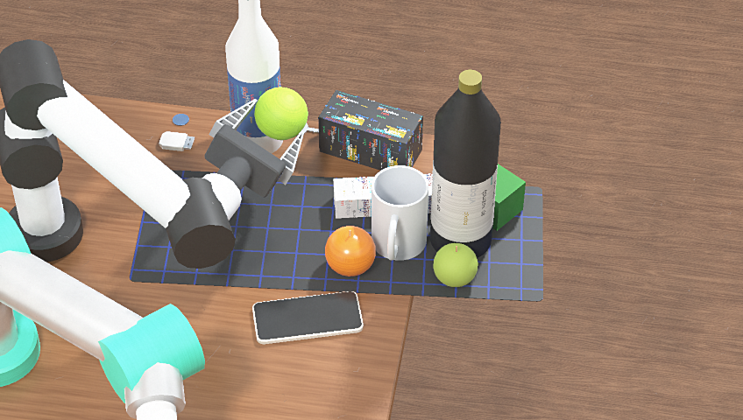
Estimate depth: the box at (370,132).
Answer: 2.47 m
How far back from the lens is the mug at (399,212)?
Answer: 2.32 m
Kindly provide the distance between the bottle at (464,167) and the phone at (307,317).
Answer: 0.30 m
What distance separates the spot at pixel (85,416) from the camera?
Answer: 2.21 m
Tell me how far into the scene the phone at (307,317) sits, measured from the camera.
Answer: 2.31 m
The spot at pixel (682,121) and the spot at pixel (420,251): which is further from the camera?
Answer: the spot at pixel (682,121)
